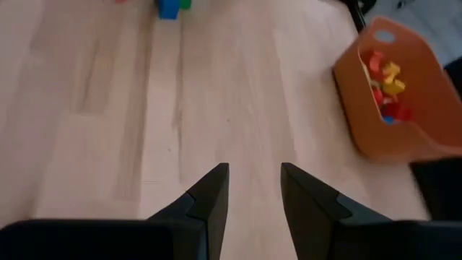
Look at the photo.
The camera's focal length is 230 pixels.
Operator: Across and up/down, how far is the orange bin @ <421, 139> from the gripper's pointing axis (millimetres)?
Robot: 268 millimetres right and 77 millimetres down
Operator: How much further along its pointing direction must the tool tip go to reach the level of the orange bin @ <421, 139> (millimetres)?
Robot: Roughly 223 millimetres
